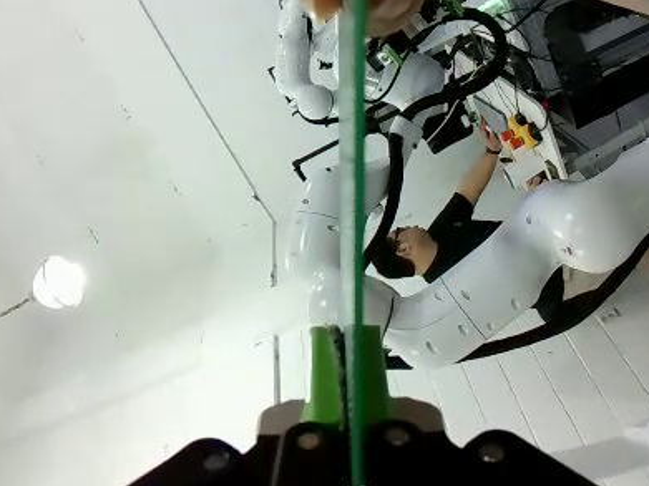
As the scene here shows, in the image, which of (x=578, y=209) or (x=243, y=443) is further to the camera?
(x=243, y=443)

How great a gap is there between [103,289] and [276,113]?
8.297ft

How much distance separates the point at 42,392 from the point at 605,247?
5442 mm

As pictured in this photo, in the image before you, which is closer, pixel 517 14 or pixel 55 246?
pixel 517 14

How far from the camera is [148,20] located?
4.451m

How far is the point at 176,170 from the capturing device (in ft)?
17.156

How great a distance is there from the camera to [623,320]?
9.874ft

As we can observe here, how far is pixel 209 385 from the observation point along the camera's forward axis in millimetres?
4167

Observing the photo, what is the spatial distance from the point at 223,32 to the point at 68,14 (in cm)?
130.5

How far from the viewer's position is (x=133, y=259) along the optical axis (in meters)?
5.654

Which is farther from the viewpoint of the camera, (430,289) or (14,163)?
(14,163)

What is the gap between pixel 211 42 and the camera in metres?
4.640

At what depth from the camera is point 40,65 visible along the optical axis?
4500mm

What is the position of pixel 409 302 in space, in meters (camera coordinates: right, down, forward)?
(0.114, 0.081, 0.799)

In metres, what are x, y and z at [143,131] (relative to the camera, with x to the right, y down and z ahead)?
(-1.584, -0.956, 4.990)

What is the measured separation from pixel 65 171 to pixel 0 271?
4.565ft

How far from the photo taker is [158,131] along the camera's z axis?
5013mm
